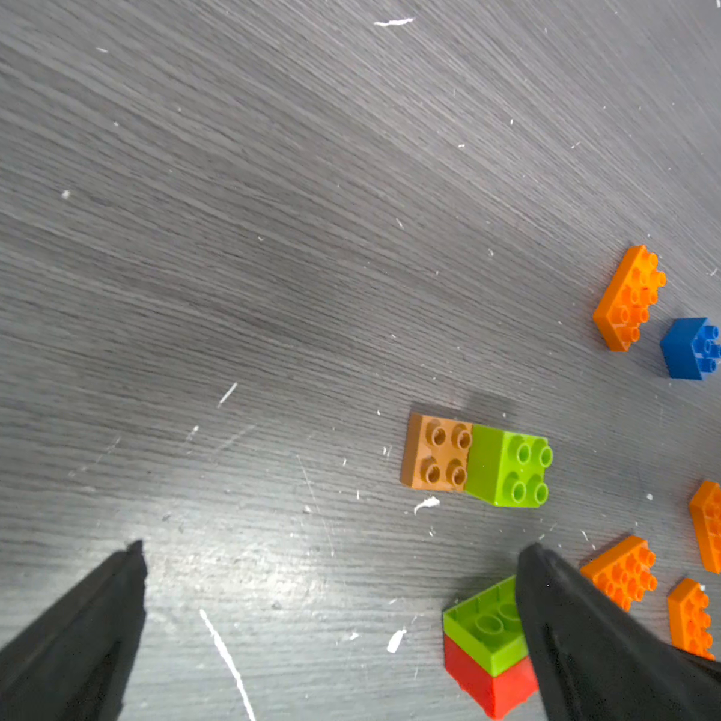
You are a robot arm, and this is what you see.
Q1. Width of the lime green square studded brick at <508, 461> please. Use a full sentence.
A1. A gripper closing on the lime green square studded brick at <508, 461> needs an opening of about 1.5 inches.

